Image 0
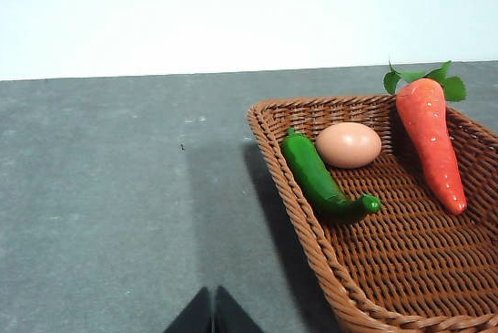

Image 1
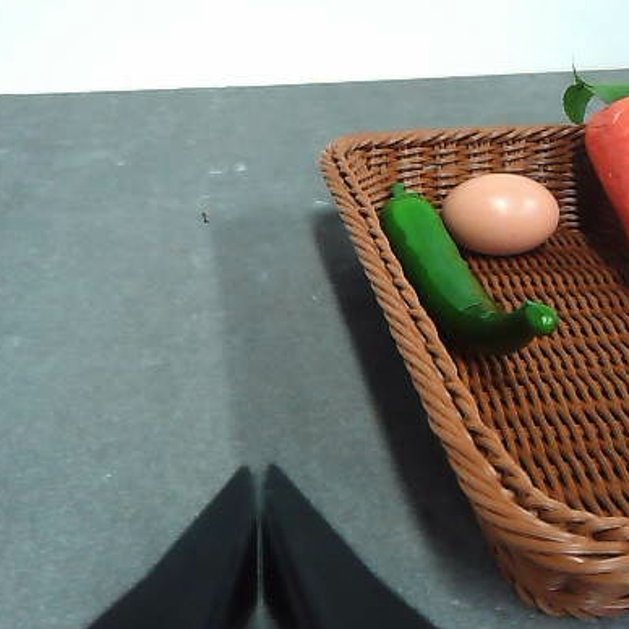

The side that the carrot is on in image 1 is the right.
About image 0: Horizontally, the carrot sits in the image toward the right.
